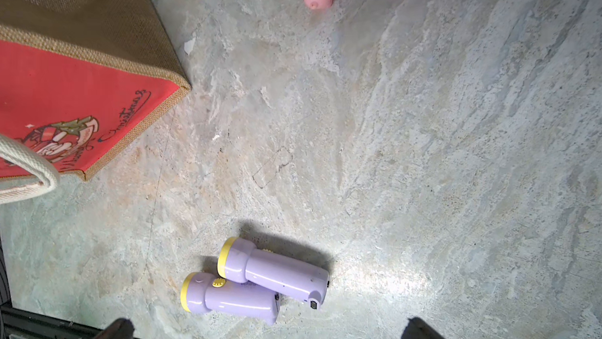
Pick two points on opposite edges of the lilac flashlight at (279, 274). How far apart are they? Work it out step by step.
Real size ≈ 11.8 cm
Edge pixels: (220, 254), (326, 290)
Size in the image = √((326 - 220)² + (290 - 254)²) = 112 px
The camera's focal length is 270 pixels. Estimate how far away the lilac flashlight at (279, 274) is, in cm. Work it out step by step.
Depth = focal length · real size / size in the image = 270 · 11.8 / 112 = 28.4 cm
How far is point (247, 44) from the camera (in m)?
0.317
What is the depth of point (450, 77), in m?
0.245
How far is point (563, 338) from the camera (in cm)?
23.3
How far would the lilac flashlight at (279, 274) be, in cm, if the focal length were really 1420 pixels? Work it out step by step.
Depth = focal length · real size / size in the image = 1420 · 11.8 / 112 = 149.6 cm
